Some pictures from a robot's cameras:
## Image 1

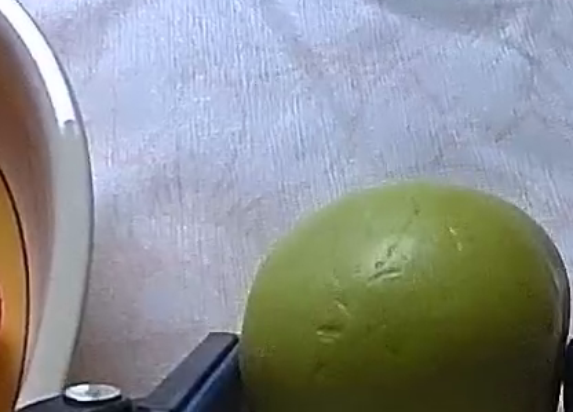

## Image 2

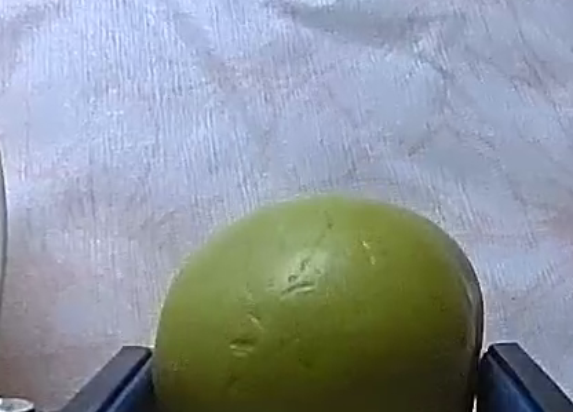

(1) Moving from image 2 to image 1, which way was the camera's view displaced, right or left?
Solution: left
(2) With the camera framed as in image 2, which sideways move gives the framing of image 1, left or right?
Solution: left
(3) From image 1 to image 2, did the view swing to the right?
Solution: yes
